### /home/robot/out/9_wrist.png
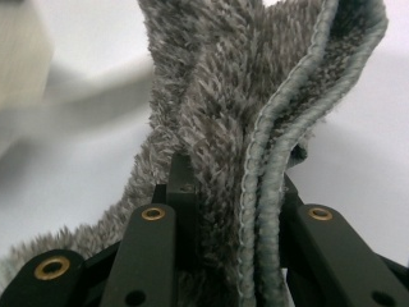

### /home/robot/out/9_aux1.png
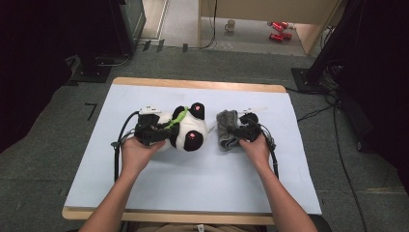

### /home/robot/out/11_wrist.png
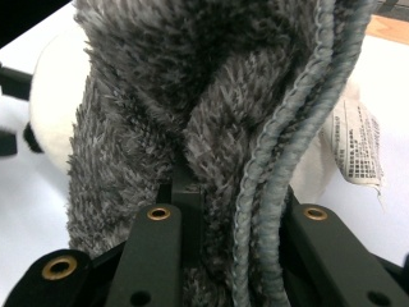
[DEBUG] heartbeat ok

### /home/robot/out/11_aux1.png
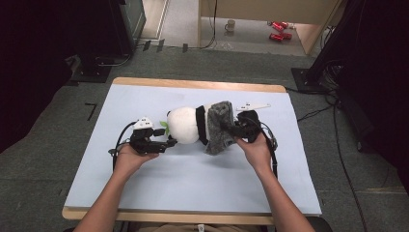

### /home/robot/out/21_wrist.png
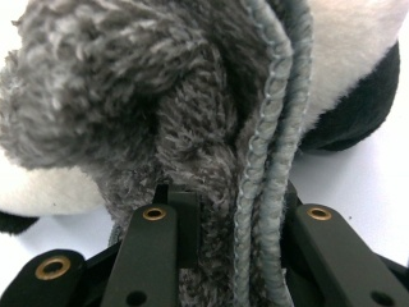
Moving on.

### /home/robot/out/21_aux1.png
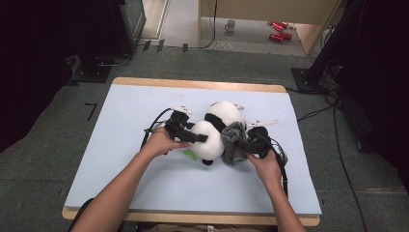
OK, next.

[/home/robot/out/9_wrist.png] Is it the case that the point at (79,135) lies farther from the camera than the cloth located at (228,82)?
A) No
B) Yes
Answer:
B
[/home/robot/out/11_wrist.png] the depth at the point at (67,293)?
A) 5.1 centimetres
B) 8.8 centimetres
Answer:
A
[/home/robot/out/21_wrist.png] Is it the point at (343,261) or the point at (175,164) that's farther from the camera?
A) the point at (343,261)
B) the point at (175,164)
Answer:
B
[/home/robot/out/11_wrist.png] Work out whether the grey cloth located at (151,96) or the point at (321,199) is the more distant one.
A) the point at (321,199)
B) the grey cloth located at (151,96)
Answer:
A
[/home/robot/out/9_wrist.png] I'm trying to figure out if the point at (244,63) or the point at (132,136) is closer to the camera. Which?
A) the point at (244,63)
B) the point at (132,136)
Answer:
A
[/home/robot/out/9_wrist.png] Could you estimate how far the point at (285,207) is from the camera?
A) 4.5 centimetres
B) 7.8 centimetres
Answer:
B
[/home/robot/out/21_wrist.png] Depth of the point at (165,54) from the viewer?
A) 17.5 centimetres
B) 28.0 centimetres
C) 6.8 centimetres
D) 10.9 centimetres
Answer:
C
